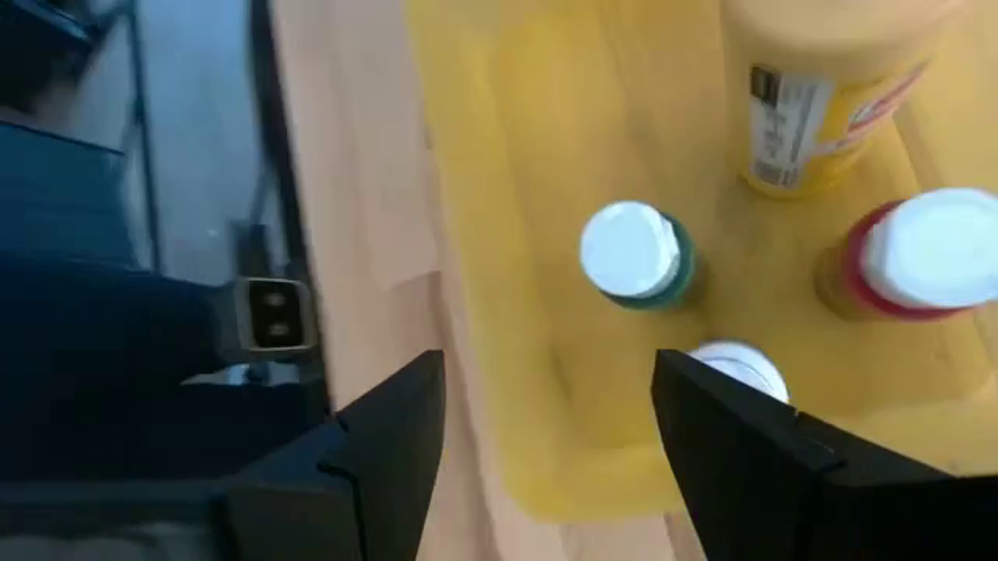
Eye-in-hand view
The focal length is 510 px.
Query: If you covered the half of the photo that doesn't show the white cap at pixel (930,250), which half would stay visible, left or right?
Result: Right.
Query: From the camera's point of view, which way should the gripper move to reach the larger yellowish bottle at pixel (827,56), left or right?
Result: Right.
